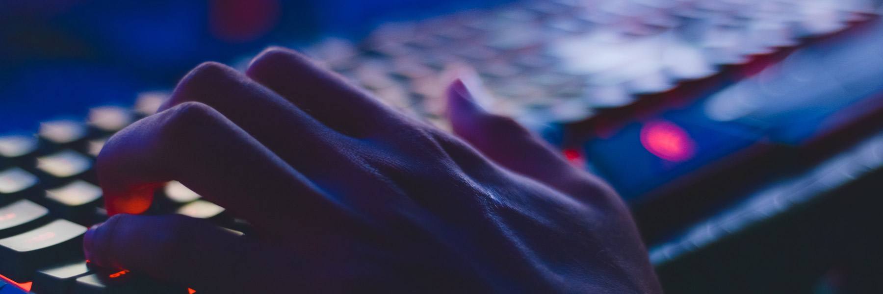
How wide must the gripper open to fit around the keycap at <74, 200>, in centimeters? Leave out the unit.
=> 1.3
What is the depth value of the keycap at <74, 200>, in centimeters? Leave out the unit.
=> 17.6
